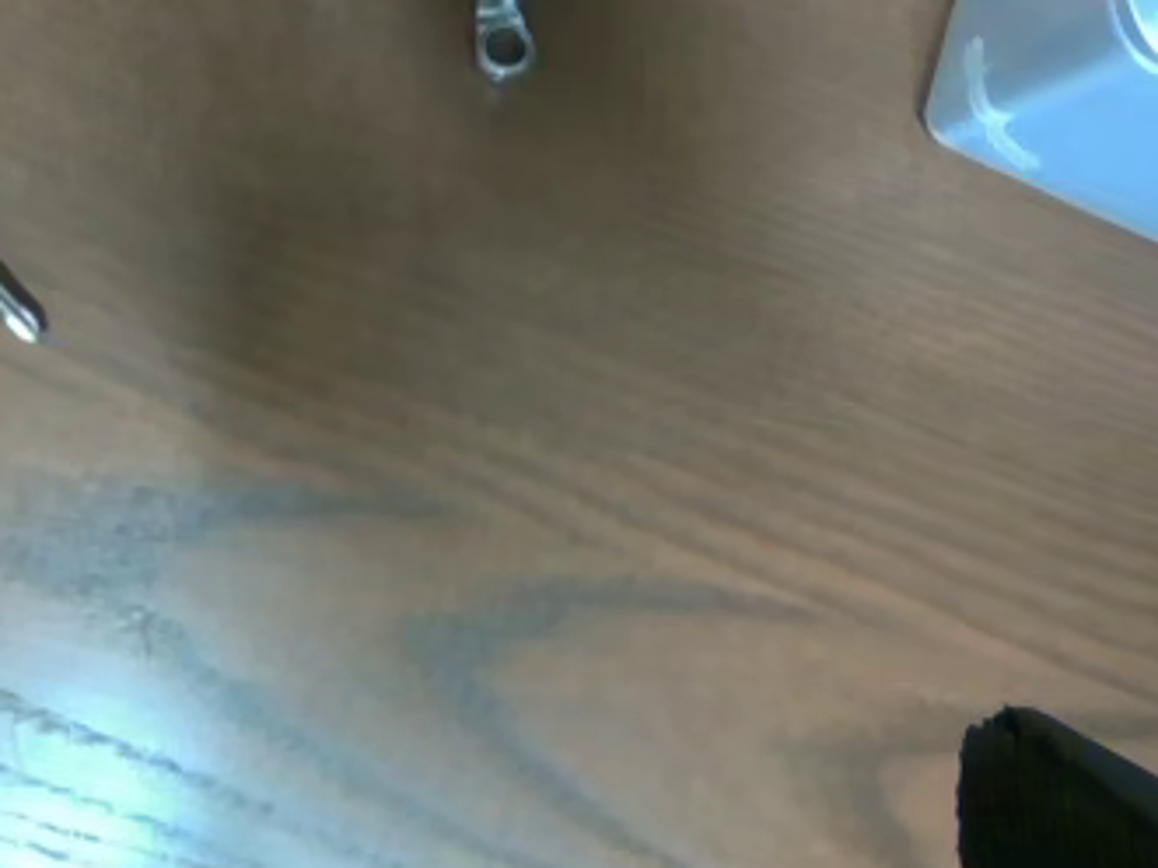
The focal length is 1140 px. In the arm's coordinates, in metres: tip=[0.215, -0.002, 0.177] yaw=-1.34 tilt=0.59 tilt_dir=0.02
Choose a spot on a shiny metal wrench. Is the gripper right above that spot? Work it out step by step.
Shiny metal wrench: pixel (502, 33)
Where the gripper would land: (300, 585)
Gap right in the image ≈ 0.049 m
Gap up in the image ≈ 0.143 m
Image right, in the arm's axes = (cos(yaw), sin(yaw)) = (cos(-1.34), sin(-1.34)) = (0.229, -0.973)
Image up, in the arm's axes = (-sin(yaw), cos(yaw)) = (0.973, 0.229)
Move = gap right × image right + gap up × image up = 0.049 × (0.229, -0.973) + 0.143 × (0.973, 0.229) = (0.150, -0.015) m
New position = tip + move = (0.215, -0.002) + (0.150, -0.015) = (0.365, -0.017) m
Length of the move = √(0.150² + (-0.015)²) = 0.151 m
Lined up (within 0.02 m)? 0.151 ≥ 0.02, so no
